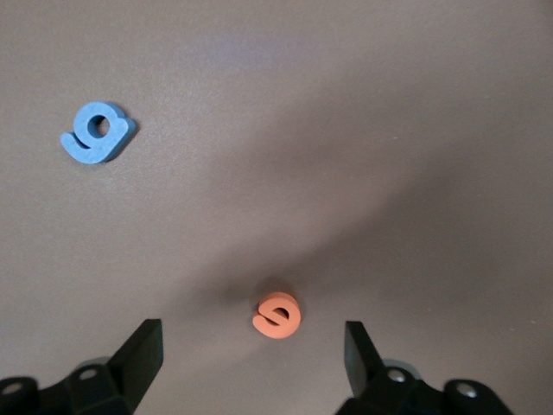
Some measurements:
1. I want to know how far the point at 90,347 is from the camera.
20.0 cm
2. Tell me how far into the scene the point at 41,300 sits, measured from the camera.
19.3 cm
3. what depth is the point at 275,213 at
18.4 cm
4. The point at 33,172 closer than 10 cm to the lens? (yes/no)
no
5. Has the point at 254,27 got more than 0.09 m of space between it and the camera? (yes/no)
yes
